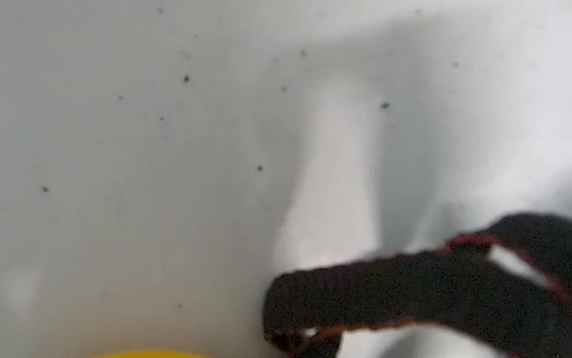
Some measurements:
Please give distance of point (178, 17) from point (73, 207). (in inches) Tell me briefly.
The estimated distance from point (73, 207) to point (178, 17) is 1.5 in.
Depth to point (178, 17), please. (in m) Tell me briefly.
Point (178, 17) has a depth from the camera of 0.067 m.
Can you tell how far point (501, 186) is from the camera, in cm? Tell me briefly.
Point (501, 186) is at a depth of 9.5 cm.
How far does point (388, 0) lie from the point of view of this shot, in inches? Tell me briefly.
The camera sees point (388, 0) at a depth of 3.0 in.
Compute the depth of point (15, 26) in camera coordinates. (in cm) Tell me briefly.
The estimated depth of point (15, 26) from the camera is 6.0 cm.
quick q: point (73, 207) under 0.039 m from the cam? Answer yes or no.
No
